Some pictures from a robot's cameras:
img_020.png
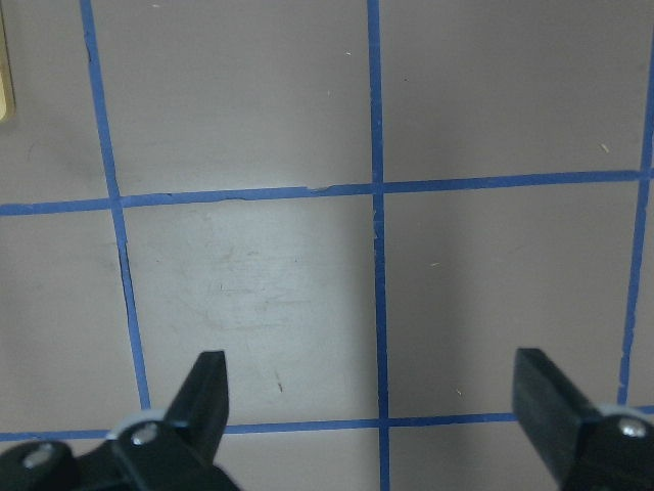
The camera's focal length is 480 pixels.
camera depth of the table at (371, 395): 47.3cm
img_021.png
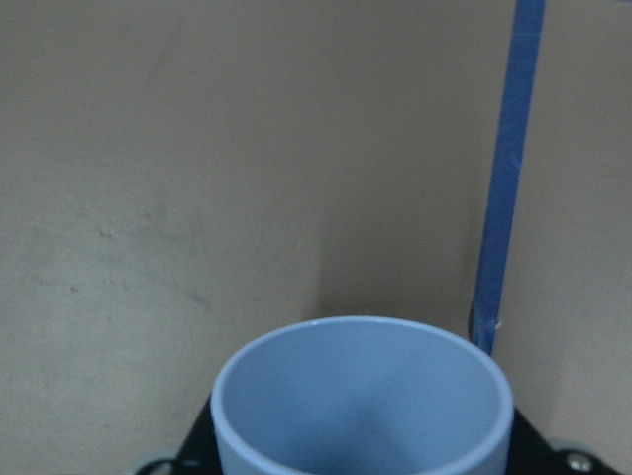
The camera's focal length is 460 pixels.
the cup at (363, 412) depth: 15.8cm
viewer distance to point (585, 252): 16.5cm
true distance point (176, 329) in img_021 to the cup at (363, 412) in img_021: 7.7cm
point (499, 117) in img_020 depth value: 41.3cm
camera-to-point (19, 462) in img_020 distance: 8.9cm
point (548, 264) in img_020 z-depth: 44.3cm
